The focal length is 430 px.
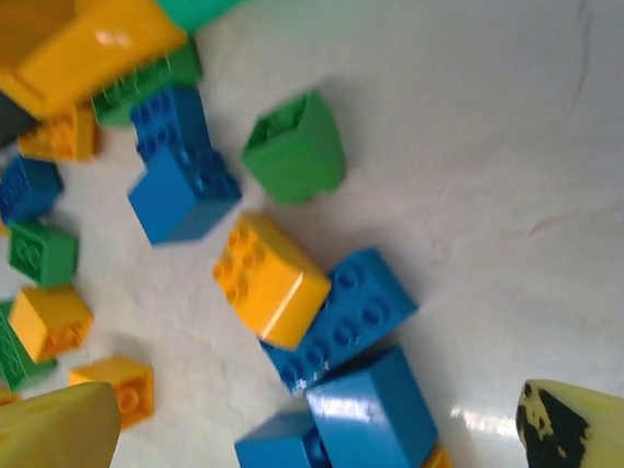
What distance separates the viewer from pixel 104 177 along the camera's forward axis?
0.273 meters

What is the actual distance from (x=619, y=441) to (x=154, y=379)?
250 millimetres

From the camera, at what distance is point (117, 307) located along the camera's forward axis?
27.6cm

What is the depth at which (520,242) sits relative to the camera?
0.498ft

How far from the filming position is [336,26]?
18.3 centimetres

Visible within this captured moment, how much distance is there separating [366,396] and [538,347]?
63 mm

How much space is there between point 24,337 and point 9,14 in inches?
7.68

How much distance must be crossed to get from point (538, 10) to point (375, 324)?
0.121 metres

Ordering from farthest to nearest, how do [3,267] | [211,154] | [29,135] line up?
1. [3,267]
2. [29,135]
3. [211,154]

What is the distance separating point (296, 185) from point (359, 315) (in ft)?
0.192

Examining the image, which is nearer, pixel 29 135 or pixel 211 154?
pixel 211 154

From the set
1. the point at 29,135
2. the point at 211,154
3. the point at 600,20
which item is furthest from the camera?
the point at 29,135

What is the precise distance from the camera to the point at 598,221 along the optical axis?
0.457 feet

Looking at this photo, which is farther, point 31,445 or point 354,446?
point 354,446

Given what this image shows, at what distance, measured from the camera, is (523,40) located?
0.483 feet

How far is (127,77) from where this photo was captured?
221 millimetres

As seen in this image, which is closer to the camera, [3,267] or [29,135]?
[29,135]

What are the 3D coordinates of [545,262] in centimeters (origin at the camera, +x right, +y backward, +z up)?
(8.0, -14.8, -1.0)

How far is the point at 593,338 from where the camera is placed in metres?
0.142

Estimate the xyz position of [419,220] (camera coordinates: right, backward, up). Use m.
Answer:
(0.042, -0.170, 0.005)

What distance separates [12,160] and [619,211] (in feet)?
1.105

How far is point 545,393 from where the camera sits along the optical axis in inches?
3.26

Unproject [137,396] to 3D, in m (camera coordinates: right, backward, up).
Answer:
(-0.105, -0.256, -0.097)
